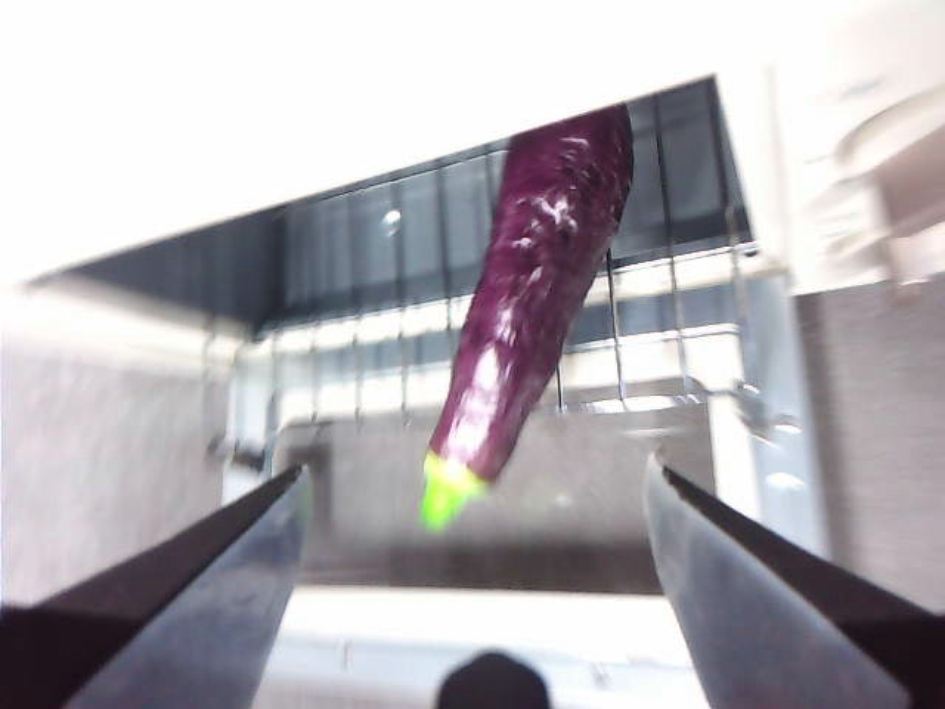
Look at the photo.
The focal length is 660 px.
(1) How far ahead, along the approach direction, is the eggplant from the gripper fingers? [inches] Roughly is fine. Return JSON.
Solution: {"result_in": 4}
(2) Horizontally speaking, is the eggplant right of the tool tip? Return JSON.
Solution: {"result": true}
